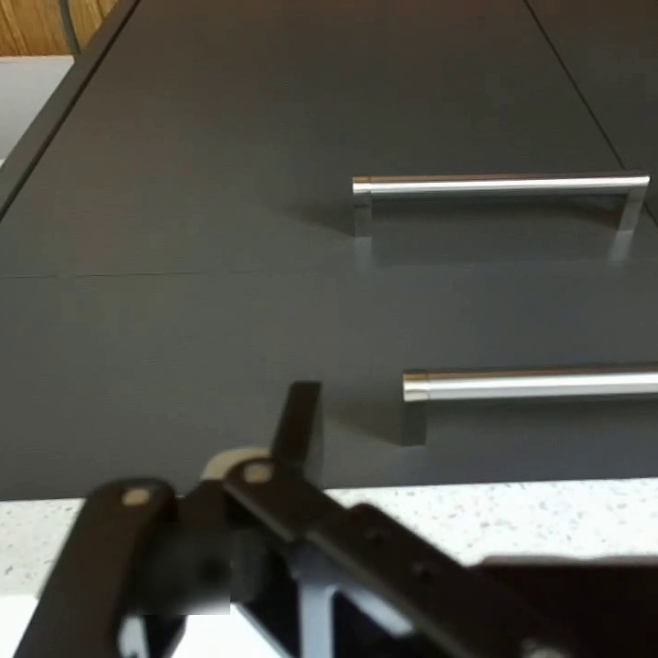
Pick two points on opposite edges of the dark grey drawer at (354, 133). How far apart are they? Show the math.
Actual size ≈ 40.7 cm
Opposite edges: (54, 138), (597, 129)
Size in the image = sqrt((597 - 54)^2 + (138 - 129)^2) = 543 px
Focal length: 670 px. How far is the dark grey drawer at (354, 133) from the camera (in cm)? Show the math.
Distance = focal length * actual size / size in the image = 670 * 40.7 / 543 = 50.2 cm
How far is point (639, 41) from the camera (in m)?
0.608
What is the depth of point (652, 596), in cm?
8.9
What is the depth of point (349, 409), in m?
0.328
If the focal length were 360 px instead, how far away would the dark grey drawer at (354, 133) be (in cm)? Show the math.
Distance = focal length * actual size / size in the image = 360 * 40.7 / 543 = 27.0 cm
